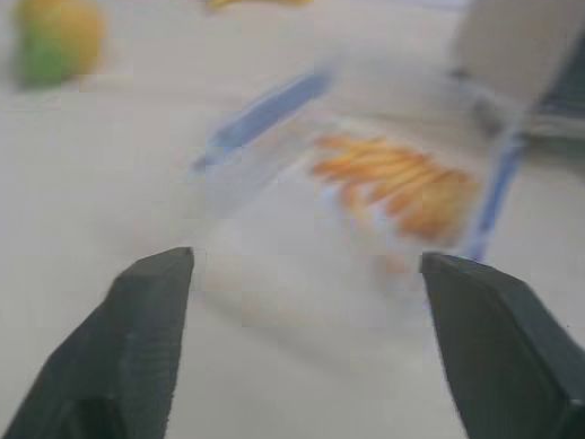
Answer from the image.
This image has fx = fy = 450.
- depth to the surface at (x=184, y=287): 4 inches
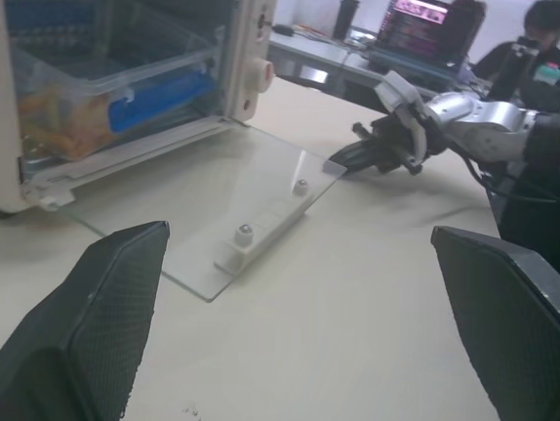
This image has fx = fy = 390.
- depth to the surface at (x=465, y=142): 17 inches
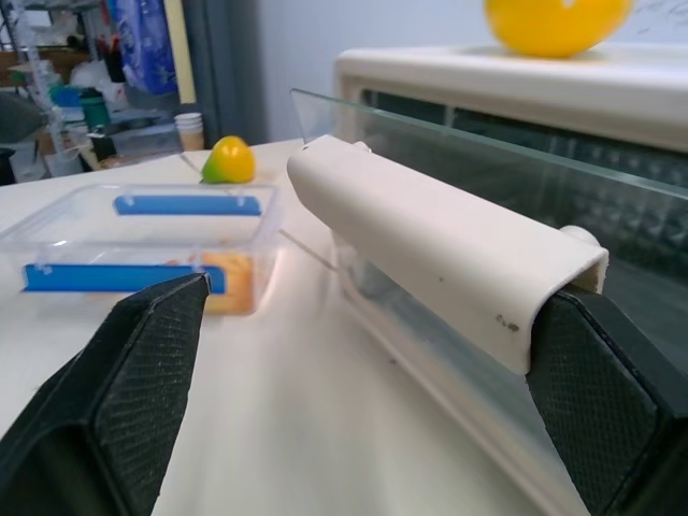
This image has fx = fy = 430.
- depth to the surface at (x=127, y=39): 42 inches
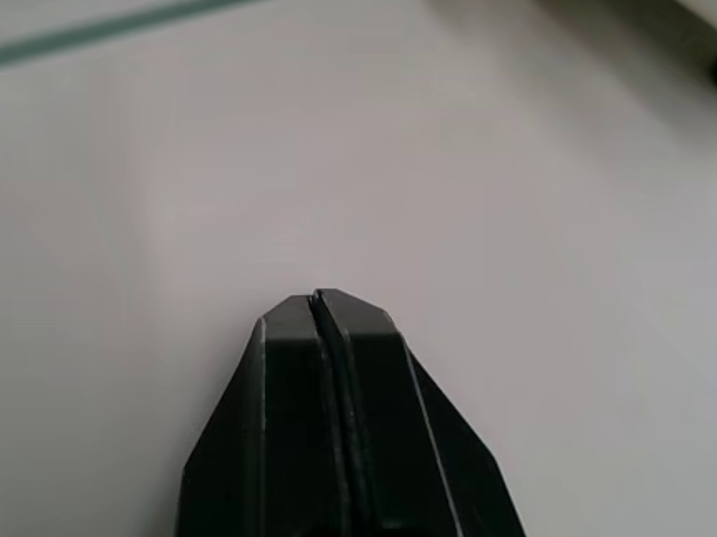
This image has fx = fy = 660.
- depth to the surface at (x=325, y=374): 3 inches
